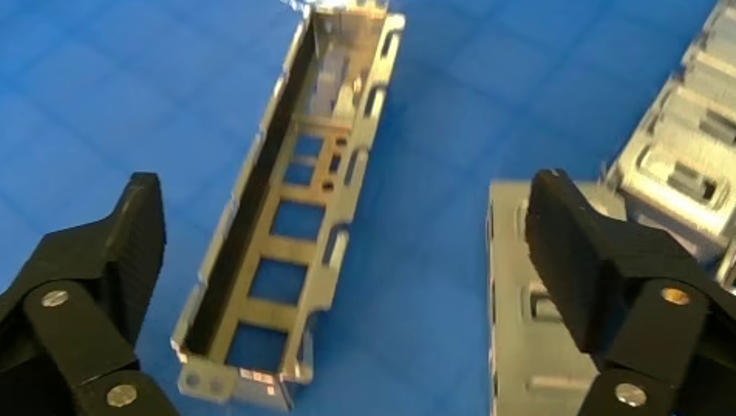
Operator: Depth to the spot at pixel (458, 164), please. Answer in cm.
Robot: I'd say 21 centimetres.
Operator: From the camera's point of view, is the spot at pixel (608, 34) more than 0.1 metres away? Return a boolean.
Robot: true
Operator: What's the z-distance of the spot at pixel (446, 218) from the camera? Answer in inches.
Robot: Maybe 8 inches.
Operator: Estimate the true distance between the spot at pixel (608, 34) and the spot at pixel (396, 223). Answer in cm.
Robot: It comes to 11 centimetres.
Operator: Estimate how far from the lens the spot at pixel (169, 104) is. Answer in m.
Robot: Somewhere near 0.23 metres.
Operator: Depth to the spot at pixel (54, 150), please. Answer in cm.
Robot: Maybe 22 centimetres.
